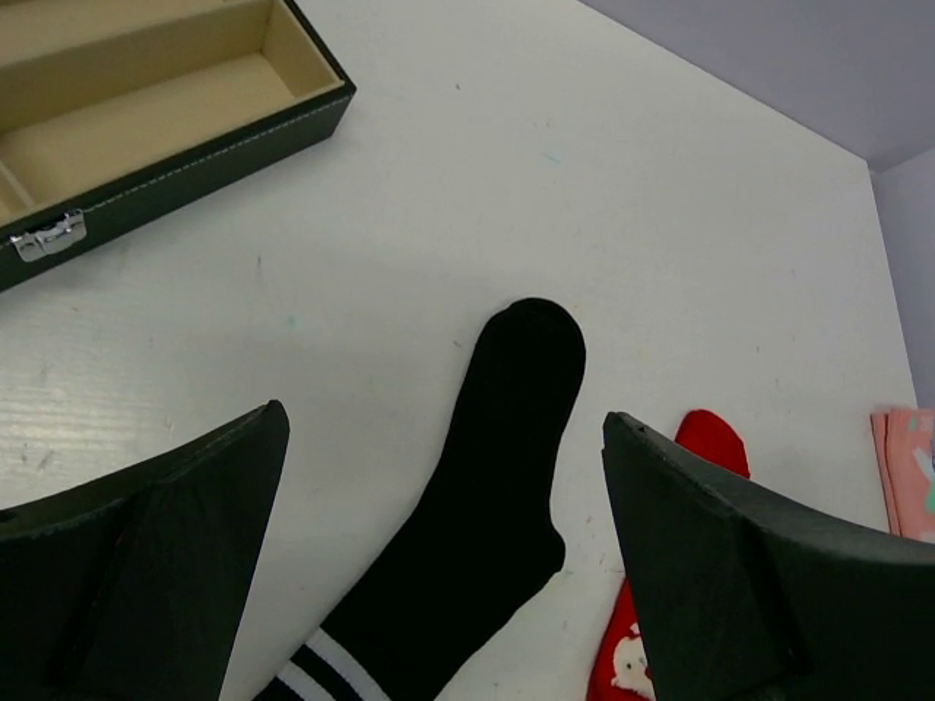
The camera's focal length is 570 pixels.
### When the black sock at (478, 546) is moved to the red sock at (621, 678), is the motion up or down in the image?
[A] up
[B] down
[B]

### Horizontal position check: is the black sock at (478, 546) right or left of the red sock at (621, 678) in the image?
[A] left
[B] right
[A]

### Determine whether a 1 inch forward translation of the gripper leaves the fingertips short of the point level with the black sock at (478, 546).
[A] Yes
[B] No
[A]

